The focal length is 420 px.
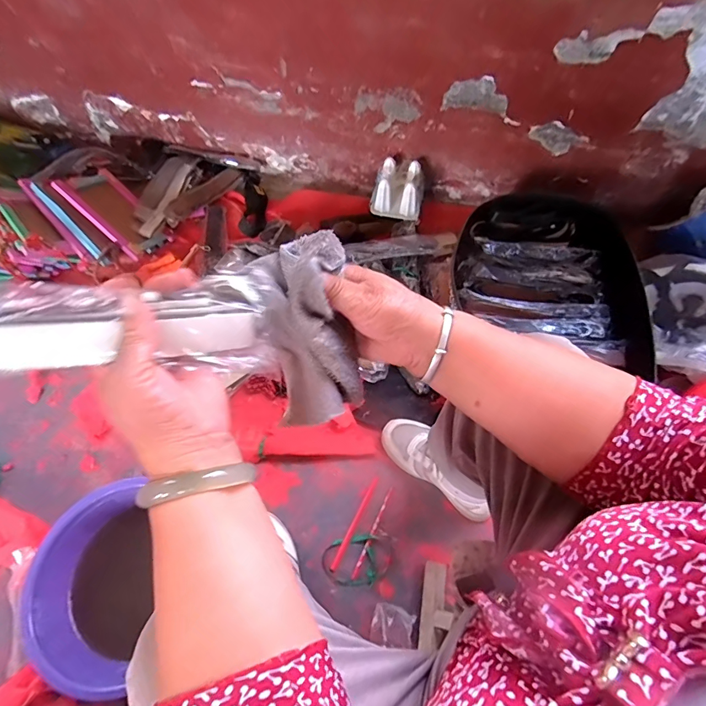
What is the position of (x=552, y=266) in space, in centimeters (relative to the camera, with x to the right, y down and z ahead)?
(42.2, -18.3, 88.4)

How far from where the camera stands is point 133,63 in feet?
3.246

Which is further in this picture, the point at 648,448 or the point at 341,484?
the point at 341,484

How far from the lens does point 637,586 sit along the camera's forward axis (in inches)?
8.60

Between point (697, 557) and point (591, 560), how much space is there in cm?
5.8

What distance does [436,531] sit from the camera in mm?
769

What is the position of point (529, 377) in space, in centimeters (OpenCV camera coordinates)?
(13.7, 1.9, 32.6)

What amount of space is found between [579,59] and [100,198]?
3.531 feet

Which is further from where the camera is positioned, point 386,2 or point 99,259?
point 99,259

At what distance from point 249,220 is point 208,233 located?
11.6 cm

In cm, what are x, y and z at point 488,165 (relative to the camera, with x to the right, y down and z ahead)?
(33.2, -46.0, 102.7)

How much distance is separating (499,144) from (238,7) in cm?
62.2

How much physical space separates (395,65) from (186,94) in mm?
524

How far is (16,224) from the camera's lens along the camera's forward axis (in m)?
0.882

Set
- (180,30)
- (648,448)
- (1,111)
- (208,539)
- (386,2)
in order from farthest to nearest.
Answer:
1. (1,111)
2. (180,30)
3. (386,2)
4. (648,448)
5. (208,539)

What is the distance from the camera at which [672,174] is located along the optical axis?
0.938 metres

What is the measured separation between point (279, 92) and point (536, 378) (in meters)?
0.963

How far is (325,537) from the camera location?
76.8cm

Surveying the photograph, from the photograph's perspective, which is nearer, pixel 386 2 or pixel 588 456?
pixel 588 456

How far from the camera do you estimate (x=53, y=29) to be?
96.6 centimetres

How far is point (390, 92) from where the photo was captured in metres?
0.925

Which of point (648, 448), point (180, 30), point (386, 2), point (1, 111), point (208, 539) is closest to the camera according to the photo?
point (208, 539)

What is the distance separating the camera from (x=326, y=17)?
0.820m
